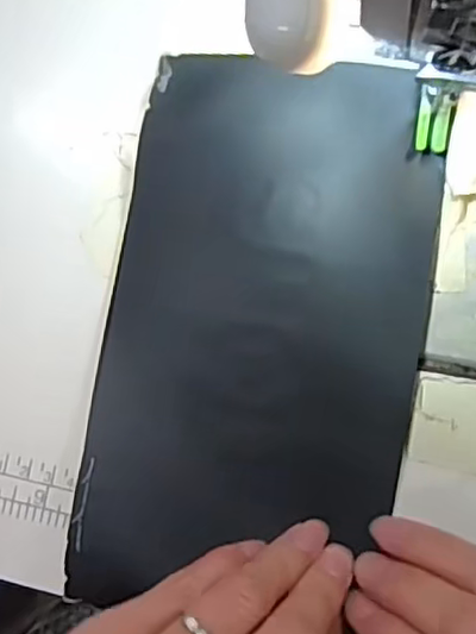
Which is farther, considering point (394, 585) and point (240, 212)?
point (240, 212)

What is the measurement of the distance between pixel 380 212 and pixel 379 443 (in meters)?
0.082

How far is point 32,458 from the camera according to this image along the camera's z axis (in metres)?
0.271

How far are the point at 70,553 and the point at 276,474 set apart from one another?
0.077m

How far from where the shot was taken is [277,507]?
253 millimetres

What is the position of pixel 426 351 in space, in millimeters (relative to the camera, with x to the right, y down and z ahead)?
(67, 12, 257)

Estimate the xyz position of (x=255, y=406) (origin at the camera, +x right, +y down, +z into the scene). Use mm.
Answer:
(6, 32, 258)

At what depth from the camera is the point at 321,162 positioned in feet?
0.865

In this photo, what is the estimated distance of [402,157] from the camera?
10.29 inches

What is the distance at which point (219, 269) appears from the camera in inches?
10.23

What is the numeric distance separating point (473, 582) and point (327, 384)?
8.1cm

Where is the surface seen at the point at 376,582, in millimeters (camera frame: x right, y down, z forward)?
(46, 87, 231)

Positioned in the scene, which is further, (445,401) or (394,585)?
(445,401)

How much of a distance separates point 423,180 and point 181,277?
0.304 ft

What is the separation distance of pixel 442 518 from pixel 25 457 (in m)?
0.156

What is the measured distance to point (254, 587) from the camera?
0.206m

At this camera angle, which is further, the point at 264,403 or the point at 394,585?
the point at 264,403

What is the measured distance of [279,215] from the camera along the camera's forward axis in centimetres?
26.2

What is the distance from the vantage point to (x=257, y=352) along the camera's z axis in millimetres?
258

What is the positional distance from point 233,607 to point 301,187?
0.146 metres

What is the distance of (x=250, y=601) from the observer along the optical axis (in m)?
0.202
